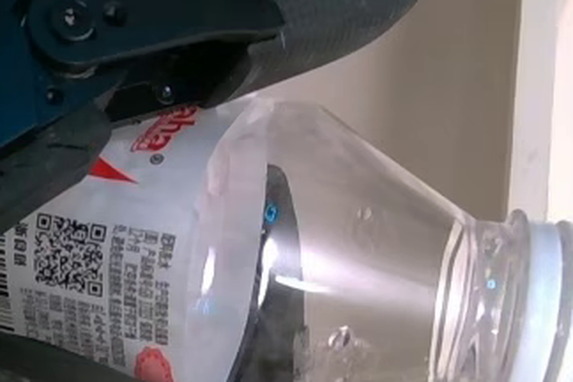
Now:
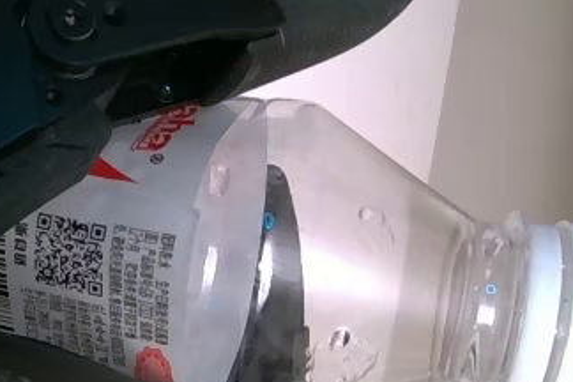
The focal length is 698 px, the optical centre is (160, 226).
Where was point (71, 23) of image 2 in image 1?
on the gripper
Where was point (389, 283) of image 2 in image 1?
moved
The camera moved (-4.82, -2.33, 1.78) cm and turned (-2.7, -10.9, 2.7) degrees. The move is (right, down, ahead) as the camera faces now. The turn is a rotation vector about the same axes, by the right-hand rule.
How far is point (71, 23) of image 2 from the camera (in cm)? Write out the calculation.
Match in image 1: it moves with the camera, so can't triangulate
Depth ≈ 7.9 cm
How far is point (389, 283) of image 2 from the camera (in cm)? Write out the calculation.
Match in image 1: it moved, so can't triangulate
Depth ≈ 10.3 cm
